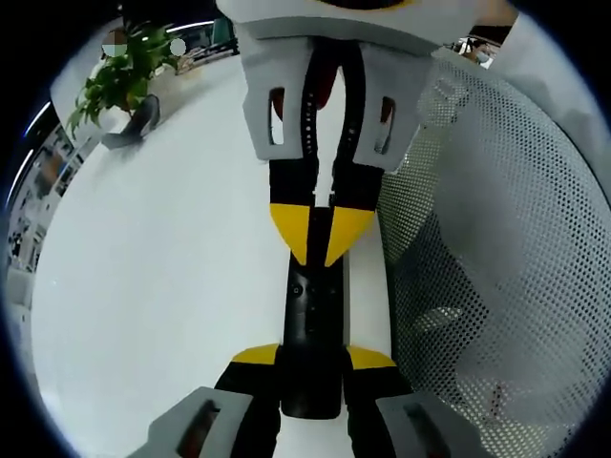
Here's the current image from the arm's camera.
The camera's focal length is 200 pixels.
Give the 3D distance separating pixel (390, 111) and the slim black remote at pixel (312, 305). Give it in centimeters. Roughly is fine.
11
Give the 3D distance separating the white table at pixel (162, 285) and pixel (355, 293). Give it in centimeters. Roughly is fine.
17
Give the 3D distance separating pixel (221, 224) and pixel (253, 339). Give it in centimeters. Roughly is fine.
10
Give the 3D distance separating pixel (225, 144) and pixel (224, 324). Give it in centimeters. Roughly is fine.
22
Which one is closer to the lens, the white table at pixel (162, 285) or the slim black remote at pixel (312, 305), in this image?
slim black remote
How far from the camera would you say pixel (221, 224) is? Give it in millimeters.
168
